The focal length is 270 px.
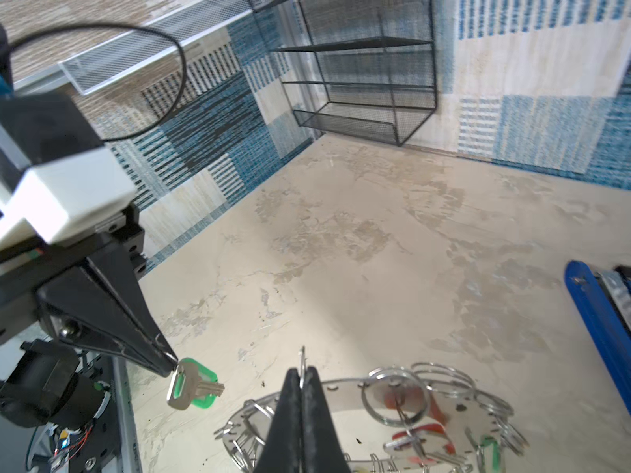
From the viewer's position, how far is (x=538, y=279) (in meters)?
0.349

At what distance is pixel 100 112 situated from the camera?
1.723 feet

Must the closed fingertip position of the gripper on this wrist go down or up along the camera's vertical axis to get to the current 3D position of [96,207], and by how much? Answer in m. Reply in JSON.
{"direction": "up", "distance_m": 0.060}

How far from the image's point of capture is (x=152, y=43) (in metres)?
0.500

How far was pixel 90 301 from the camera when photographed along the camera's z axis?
0.140m

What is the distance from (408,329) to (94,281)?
33.6 cm

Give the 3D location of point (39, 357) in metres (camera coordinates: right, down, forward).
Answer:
(-0.377, 0.154, 0.342)

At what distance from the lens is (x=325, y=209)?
0.578m

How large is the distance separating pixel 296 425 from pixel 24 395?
0.462 meters

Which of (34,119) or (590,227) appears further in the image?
(590,227)

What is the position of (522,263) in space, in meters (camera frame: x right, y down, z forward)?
(0.272, 0.033, 0.368)

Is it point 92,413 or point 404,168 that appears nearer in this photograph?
point 92,413

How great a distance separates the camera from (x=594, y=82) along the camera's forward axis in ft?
1.232

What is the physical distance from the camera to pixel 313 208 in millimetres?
594

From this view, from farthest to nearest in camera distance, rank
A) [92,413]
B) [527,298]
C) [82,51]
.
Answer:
[82,51], [92,413], [527,298]

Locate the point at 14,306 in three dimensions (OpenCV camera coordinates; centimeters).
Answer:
(-15.0, 3.3, 12.4)

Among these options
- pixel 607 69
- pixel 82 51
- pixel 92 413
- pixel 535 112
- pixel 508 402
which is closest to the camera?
pixel 508 402

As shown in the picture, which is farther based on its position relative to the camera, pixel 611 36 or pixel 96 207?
pixel 611 36

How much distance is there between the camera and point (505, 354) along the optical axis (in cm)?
30.7

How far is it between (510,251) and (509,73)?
269 mm

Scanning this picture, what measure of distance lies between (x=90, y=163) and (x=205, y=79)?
64.5cm

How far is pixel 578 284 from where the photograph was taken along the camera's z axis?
0.316m

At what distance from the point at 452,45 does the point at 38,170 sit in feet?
1.905

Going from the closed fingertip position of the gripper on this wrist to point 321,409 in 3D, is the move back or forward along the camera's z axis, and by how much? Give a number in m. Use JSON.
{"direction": "back", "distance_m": 0.021}

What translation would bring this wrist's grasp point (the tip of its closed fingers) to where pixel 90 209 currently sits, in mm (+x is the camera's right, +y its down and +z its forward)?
(-82, -59, 4)

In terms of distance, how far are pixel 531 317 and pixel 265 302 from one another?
364 millimetres

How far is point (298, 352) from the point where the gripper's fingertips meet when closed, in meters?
0.306
